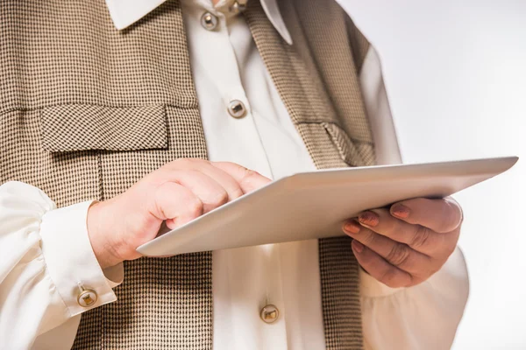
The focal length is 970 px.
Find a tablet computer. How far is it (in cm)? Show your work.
Position in the image: (318, 204)
Opposite edges: (139, 248), (515, 157)
Size in the image = sqrt((515 - 139)**2 + (248 - 157)**2) = 387 px
Actual size ~ 27.3 cm
Depth = focal length * actual size / size in the image = 970 * 27.3 / 387 = 68.4 cm
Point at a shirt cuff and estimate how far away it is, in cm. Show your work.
Position in the image: (75, 259)
Opposite edges: (55, 209), (95, 306)
Size in the image = sqrt((95 - 55)**2 + (306 - 209)**2) = 105 px
Actual size ~ 8.1 cm
Depth = focal length * actual size / size in the image = 970 * 8.1 / 105 = 74.8 cm
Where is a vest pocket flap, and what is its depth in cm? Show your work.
Position in the image: (103, 128)
Opposite edges: (42, 128), (166, 127)
Size in the image = sqrt((166 - 42)**2 + (128 - 127)**2) = 124 px
Actual size ~ 10.3 cm
Depth = focal length * actual size / size in the image = 970 * 10.3 / 124 = 80.6 cm
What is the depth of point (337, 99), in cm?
98.2
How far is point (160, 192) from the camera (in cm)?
70.1
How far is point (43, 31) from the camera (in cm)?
82.9
